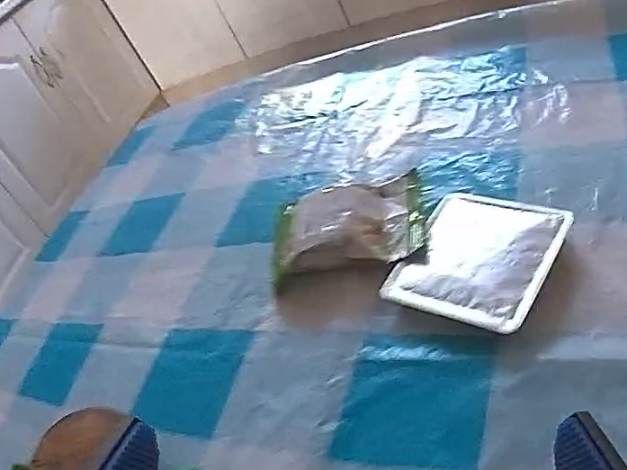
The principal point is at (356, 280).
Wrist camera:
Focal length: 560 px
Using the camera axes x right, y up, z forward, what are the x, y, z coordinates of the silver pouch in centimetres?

(4.7, 0.4, 21.6)

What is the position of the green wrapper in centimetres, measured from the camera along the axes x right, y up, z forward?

(-0.5, 2.1, 24.6)

